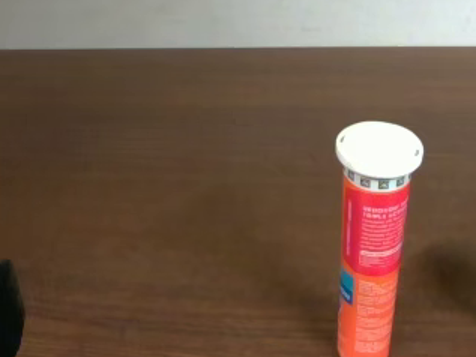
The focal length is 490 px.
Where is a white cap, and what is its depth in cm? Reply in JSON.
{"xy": [377, 147], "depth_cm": 18.8}
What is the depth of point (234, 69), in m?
0.59
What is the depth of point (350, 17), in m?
0.60
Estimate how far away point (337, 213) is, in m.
0.36
